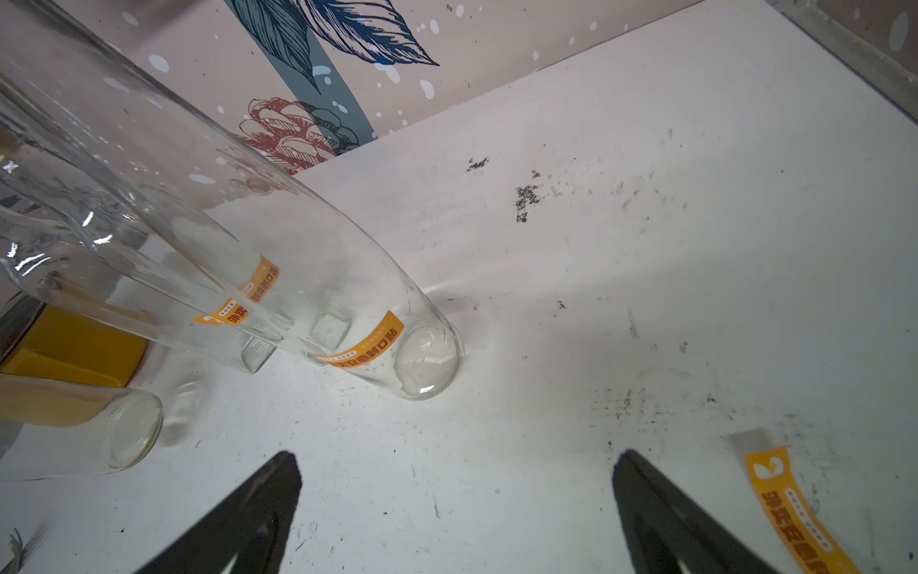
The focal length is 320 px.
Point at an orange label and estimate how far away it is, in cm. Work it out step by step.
Position in the image: (820, 557)
Endpoints: (775, 530), (811, 509)
Size in the image = sqrt((811 - 775)**2 + (530 - 509)**2) = 42 px
Real size ~ 2.1 cm
Distance = focal length * real size / size in the image = 320 * 2.1 / 42 = 16.0 cm
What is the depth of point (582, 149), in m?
0.348
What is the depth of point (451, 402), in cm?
26.9
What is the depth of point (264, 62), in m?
0.474
